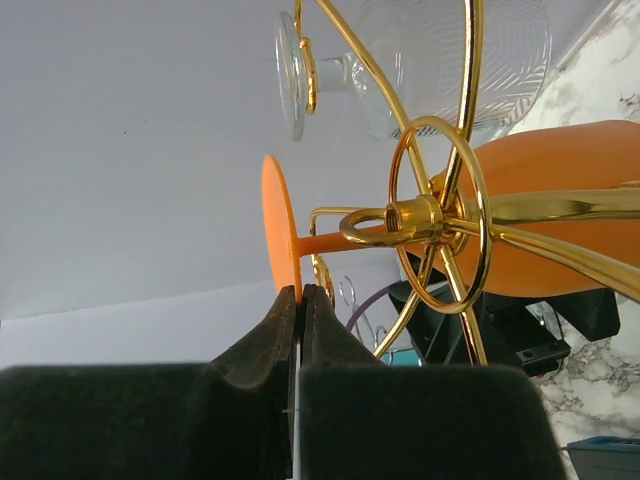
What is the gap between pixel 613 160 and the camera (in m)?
0.14

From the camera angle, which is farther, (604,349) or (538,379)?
(538,379)

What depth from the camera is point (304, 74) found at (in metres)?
0.17

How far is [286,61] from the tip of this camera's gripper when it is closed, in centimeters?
11.2

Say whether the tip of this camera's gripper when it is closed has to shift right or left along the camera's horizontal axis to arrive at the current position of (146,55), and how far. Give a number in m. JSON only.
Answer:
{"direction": "left", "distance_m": 0.158}

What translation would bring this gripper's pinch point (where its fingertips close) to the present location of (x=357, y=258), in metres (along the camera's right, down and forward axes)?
(0.091, 0.020, 0.831)

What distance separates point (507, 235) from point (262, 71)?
37.5 cm

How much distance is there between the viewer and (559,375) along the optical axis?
50.1cm

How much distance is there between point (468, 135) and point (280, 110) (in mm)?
394

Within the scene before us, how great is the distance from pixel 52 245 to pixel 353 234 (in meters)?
0.69

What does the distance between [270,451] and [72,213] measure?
2.023 ft

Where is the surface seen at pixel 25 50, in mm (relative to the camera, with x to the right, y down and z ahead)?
(-257, -166, 334)

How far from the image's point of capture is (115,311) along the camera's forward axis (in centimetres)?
91.5

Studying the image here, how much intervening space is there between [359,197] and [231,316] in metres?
0.46

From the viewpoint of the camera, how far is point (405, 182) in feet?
2.21

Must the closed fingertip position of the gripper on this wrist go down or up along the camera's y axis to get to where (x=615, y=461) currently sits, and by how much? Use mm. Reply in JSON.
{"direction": "down", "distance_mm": 197}

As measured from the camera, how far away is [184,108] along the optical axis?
42.8 cm

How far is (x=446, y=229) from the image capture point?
113mm

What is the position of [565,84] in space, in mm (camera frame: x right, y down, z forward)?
(275, -180, 440)

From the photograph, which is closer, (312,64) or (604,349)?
(312,64)

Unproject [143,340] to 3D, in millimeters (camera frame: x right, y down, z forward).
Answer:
(-414, 225, 896)

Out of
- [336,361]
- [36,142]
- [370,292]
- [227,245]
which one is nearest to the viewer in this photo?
[336,361]

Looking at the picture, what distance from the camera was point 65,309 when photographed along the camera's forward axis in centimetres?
89.1

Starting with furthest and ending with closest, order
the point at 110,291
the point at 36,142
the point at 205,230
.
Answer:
the point at 110,291, the point at 205,230, the point at 36,142

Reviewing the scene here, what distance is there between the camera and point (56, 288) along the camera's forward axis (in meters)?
0.78

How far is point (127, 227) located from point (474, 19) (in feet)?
2.11
